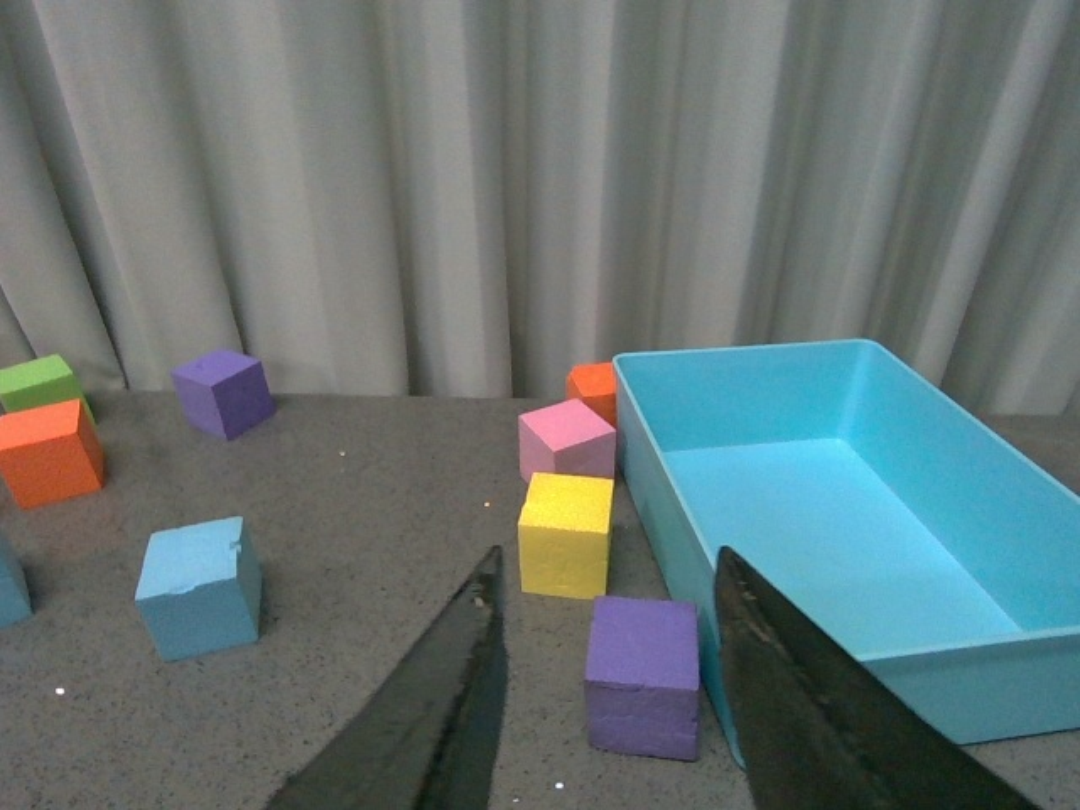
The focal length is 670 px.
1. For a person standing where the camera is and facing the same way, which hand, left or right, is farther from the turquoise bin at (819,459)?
left
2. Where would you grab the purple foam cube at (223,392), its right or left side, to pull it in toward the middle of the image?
right
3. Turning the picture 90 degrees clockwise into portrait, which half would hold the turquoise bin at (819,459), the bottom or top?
bottom
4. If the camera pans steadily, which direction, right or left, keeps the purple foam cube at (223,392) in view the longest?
left
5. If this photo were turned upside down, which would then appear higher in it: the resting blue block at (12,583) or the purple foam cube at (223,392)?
the resting blue block
